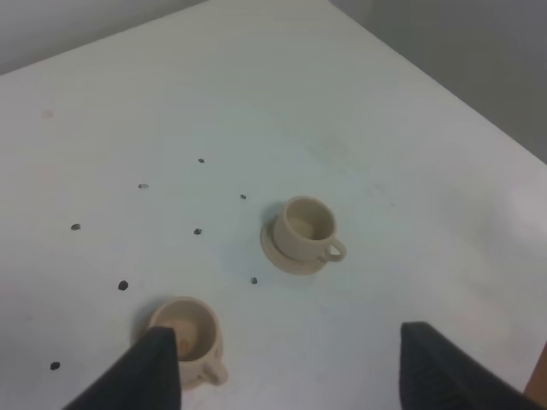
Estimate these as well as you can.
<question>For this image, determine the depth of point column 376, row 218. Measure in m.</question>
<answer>The distance from the camera to point column 376, row 218 is 0.556 metres.</answer>
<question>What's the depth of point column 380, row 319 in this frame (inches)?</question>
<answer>Relative to the camera, point column 380, row 319 sits at a depth of 19.1 inches.</answer>
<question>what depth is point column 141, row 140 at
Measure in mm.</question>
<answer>Along the camera's viewing axis, point column 141, row 140 is 522 millimetres out.</answer>
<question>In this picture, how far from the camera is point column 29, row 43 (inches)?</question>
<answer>From the lens, point column 29, row 43 is about 22.3 inches away.</answer>
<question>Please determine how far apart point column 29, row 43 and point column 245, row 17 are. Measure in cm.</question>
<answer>As the crow flies, point column 29, row 43 to point column 245, row 17 is 27.0 centimetres.</answer>
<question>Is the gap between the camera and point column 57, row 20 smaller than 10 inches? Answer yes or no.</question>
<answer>No.</answer>
